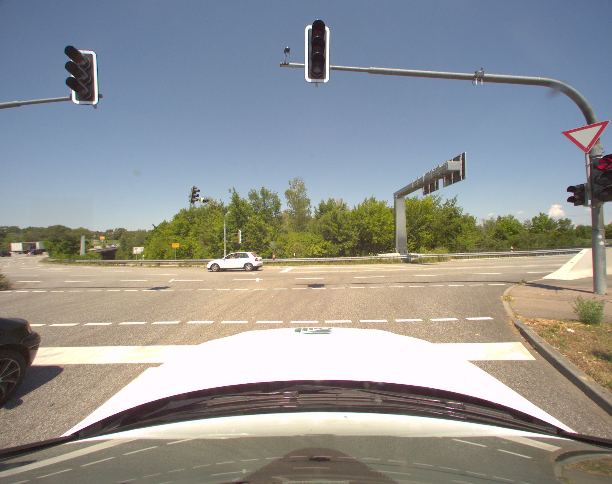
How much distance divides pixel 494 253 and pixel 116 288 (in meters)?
33.1

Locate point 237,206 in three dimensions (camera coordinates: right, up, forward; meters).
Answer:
(-10.04, 4.57, 31.56)

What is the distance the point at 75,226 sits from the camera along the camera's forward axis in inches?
1403

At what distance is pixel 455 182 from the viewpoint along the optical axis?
60.1 ft

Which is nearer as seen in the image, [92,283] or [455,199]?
[92,283]

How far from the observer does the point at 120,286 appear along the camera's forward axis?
9.86 metres

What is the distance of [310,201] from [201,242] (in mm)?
18342

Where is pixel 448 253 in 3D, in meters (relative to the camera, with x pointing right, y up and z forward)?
(18.77, -1.73, 31.02)

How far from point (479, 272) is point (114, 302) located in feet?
50.1

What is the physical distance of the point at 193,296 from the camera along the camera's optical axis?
7247 millimetres

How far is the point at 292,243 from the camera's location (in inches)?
1188

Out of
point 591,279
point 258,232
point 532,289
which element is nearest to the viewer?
point 532,289

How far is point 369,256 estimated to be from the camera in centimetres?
2424

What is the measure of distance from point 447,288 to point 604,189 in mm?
4386

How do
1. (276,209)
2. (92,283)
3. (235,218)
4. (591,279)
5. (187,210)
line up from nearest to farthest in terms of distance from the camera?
(591,279), (92,283), (235,218), (276,209), (187,210)

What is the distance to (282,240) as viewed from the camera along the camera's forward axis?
29976 mm

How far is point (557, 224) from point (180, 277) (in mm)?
108229

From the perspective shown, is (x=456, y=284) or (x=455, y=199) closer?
(x=456, y=284)

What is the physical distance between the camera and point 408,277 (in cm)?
1055

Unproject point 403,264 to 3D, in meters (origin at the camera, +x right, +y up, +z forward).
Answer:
(9.25, -2.29, 22.79)

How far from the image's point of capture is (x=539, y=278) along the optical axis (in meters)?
8.83

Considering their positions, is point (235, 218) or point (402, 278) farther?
point (235, 218)

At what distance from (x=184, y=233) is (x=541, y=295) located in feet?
143
